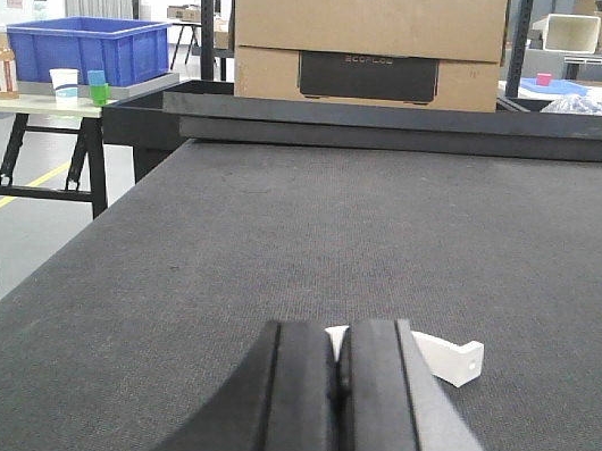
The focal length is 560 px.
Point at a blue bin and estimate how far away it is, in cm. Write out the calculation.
Pixel: (88, 46)
Opposite edges: (11, 46), (167, 54)
Size in pixels = √((167 − 11)² + (54 − 46)²) = 156 px
Real size ≈ 42.6 cm
Distance = focal length × real size ÷ size in pixels = 560 × 42.6 ÷ 156 = 152.9 cm
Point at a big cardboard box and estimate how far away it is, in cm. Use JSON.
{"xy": [368, 42], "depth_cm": 93.7}
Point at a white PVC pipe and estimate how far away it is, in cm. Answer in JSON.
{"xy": [448, 357], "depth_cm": 37.1}
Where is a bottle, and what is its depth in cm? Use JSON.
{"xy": [1, 64], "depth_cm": 133.2}
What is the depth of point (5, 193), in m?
1.37
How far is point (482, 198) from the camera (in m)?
0.75
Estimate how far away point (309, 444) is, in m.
0.08
